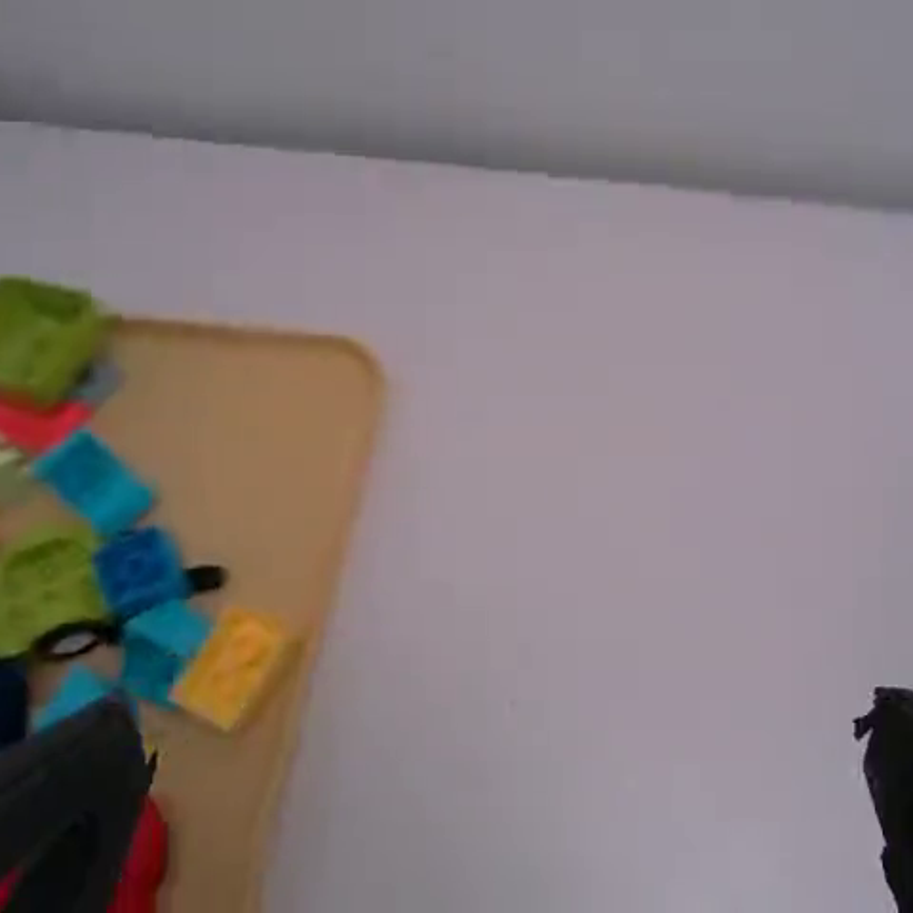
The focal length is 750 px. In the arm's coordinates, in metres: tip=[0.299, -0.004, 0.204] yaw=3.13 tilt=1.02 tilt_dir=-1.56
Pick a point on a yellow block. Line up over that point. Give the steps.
Yellow block: pixel (233, 672)
Spot straight below the gripper: (525, 866)
Error right in the image: about -0.124 m
Error up in the image: about 0.073 m
Image right, in the arm's axes = (cos(yaw), sin(yaw)) = (cos(3.13), sin(3.13)) = (-1.000, 0.012)
Image up, in the arm's axes = (-sin(yaw), cos(yaw)) = (-0.012, -1.000)
Move = error right * image right + error up * image up = -0.124 * (-1.000, 0.012) + 0.073 * (-0.012, -1.000) = (0.123, -0.074) m
Target = tip + move = (0.299, -0.004) + (0.123, -0.074) = (0.422, -0.078) m
Length of the move = sqrt(0.123^2 + (-0.074)^2) = 0.144 m
Lined up already (within 0.02 m)? 0.144 >= 0.02, so no
